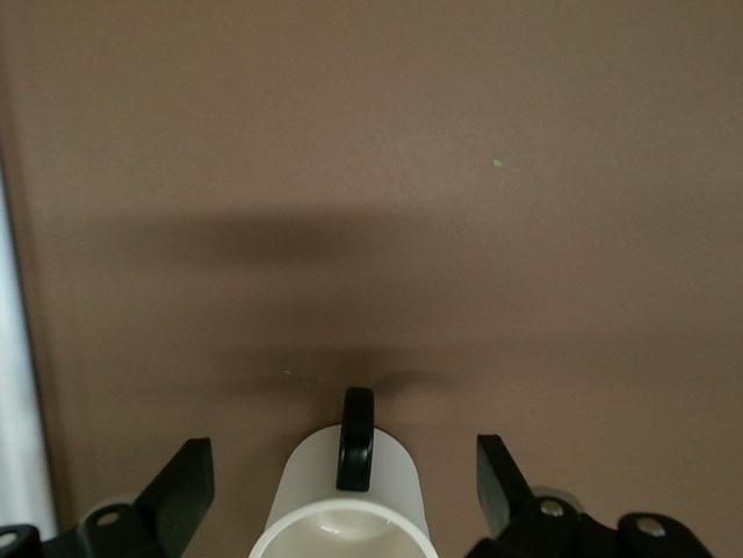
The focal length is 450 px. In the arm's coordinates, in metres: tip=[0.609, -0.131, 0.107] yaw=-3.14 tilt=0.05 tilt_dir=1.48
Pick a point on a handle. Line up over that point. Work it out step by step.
Handle: at (356, 429)
Going straight down, the gripper lands at: (355, 347)
Offset right in the picture ≈ 0.002 m
Offset up in the picture ≈ -0.025 m
Picture right, in the arm's axes = (cos(yaw), sin(yaw)) = (cos(-3.14), sin(-3.14)) = (-1.000, -0.002)
Picture up, in the arm's axes = (-sin(yaw), cos(yaw)) = (0.002, -1.000)
Move = offset right · picture right + offset up · picture up = 0.002 · (-1.000, -0.002) + (-0.025) · (0.002, -1.000) = (-0.002, 0.025) m
Goal = tip + move = (0.609, -0.131) + (-0.002, 0.025) = (0.607, -0.106) m
Distance to move = √((-0.002)² + 0.025²) = 0.025 m
Lined up already (within 0.02 m)? 0.025 ≥ 0.02, so no
